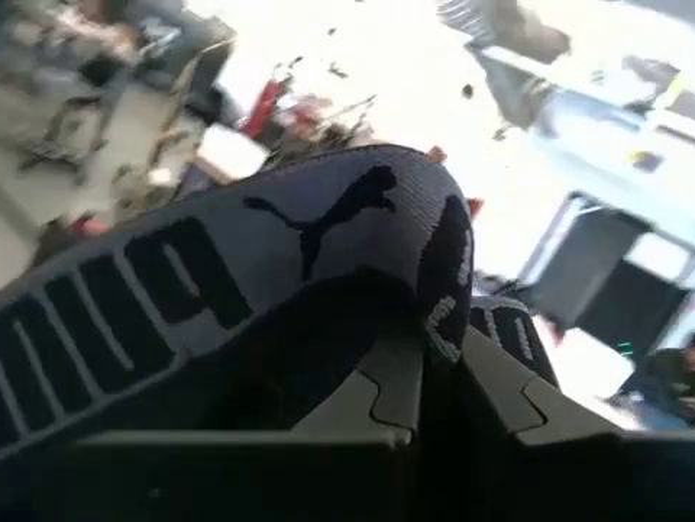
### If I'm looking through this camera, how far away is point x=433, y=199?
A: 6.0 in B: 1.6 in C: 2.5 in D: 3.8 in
D

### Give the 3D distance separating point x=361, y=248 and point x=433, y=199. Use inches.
0.7 in.

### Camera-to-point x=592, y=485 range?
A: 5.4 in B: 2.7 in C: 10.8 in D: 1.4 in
D

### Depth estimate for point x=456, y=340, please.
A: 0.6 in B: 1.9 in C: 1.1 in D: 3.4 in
D

